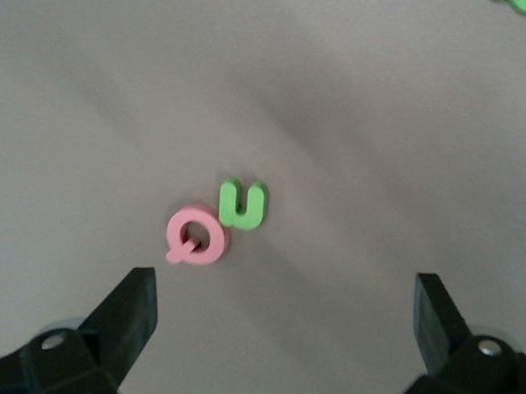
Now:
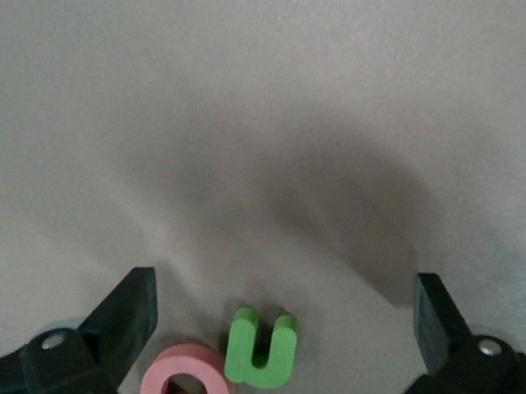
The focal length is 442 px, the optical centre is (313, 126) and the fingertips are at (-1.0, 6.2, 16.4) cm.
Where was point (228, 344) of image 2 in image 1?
[220, 201]
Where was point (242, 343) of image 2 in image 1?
[229, 200]
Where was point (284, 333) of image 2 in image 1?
[255, 191]
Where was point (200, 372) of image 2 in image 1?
[204, 220]
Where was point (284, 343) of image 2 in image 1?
[256, 199]
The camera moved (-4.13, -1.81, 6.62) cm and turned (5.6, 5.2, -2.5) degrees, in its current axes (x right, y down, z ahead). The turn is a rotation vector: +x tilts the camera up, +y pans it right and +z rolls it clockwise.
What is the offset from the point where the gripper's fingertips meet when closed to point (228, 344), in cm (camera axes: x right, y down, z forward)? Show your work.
Match in image 1: (220, 201)
Lens distortion: small
Corrected for the turn = (220, 201) rotated by (-5.6, -5.2, 2.5) degrees = (170, 244)
Shift in y = 244 - 344 = -100 px
Pixels from centre = 244 - 126 = 118 px
Depth = (focal length × move down - pixels from centre × move ahead) / shift = (442 × (-1.81) - 118 × 6.62) / (-100) = (-800.02 - 781.16) / (-100) = -1581.18 / (-100) = 15.8 cm
Right of the camera = (x - centre x) × depth / focal length = (228 - 313) × 15.8 / 442 = -3.0 cm
Down from the camera = (y - centre y) × depth / focal length = (344 - 126) × 15.8 / 442 = 7.8 cm
Offset = (right, down, depth) - fingertips = (-3.0, 7.8, 15.8) - (-1.0, 6.2, 16.4) = (-2.0, 1.6, -0.6) cm
Between the fingers? maybe
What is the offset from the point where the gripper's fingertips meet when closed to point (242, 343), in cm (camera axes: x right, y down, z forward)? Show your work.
Match in image 1: (229, 200)
Lens distortion: small
Corrected for the turn = (229, 200) rotated by (-5.6, -5.2, 2.5) degrees = (180, 243)
Shift in y = 243 - 343 = -100 px
Pixels from centre = 243 - 126 = 117 px
Depth = (focal length × move down - pixels from centre × move ahead) / shift = (442 × (-1.81) - 117 × 6.62) / (-100) = (-800.02 - 774.54) / (-100) = -1574.56 / (-100) = 15.7 cm
Right of the camera = (x - centre x) × depth / focal length = (242 - 313) × 15.7 / 442 = -2.5 cm
Down from the camera = (y - centre y) × depth / focal length = (343 - 126) × 15.7 / 442 = 7.7 cm
Offset = (right, down, depth) - fingertips = (-2.5, 7.7, 15.7) - (-1.0, 6.2, 16.4) = (-1.5, 1.5, -0.7) cm
Between the fingers? maybe
